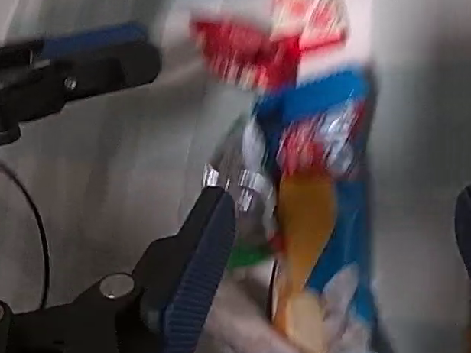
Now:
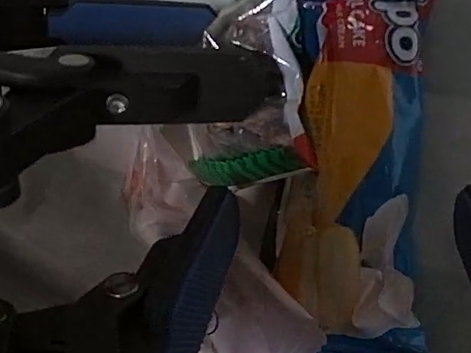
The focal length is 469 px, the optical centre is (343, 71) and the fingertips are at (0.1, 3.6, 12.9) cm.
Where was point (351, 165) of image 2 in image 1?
[310, 248]
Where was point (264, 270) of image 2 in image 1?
[267, 323]
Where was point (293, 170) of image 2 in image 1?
[273, 255]
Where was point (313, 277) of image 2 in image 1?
[294, 327]
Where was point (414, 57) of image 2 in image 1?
[349, 165]
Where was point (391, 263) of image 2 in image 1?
[348, 313]
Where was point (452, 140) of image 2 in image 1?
[389, 220]
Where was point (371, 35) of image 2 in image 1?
[317, 154]
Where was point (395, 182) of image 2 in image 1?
[346, 255]
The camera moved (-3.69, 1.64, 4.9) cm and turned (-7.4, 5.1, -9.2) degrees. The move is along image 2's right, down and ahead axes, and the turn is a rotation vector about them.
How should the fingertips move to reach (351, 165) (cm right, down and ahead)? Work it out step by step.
Same point in image 1: (310, 248)
Lens distortion: small
Corrected for the turn = (310, 248) rotated by (7.4, -5.1, 9.2) degrees = (247, 173)
Parallax in x = 247 - 351 = -104 px
Pixels from centre = 247 - 343 = -96 px
Depth = (focal length * move right - pixels from centre * move ahead) / parallax = (469 * (-3.69) - (-96) * 4.9) / (-104) = (-1730.61 - (-470.4)) / (-104) = -1260.21 / (-104) = 12.1 cm
Right of the camera = (x - centre x) * depth / focal length = (351 - 343) * 12.1 / 469 = 0.2 cm
Down from the camera = (y - centre y) * depth / focal length = (165 - 71) * 12.1 / 469 = 2.4 cm
Offset = (right, down, depth) - fingertips = (0.2, 2.4, 12.1) - (0.1, 3.6, 12.9) = (0.1, -1.2, -0.8) cm
Would closing now pinch that exact spot? maybe
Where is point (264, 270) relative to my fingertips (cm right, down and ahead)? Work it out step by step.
Same point in image 1: (267, 323)
Lens distortion: too large to triangulate
Depth by eye ≈ 11.9 cm
Right of the camera ≈ -2.2 cm
Down from the camera ≈ 5.5 cm
Offset = (right, down, depth) - fingertips = (-2.2, 5.5, 11.9) - (0.1, 3.6, 12.9) = (-2.3, 1.9, -1.0) cm
Would closing now pinch that exact spot? maybe
